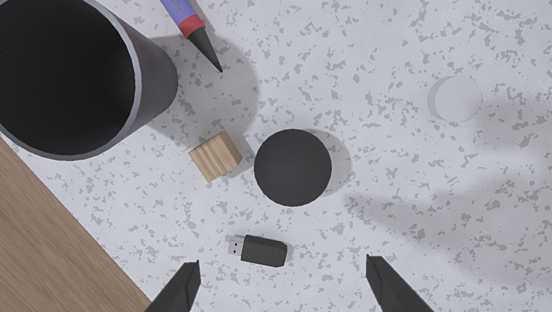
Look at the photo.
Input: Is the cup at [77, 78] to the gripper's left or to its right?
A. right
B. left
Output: B
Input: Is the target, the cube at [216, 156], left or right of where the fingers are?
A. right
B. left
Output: B
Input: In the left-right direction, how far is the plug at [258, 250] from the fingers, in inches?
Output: Left by 0.7 in
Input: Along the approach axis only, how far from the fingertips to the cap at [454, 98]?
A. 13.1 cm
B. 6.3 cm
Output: A
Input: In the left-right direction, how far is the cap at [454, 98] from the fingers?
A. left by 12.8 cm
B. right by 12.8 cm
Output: B
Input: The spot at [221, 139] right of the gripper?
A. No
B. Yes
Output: A
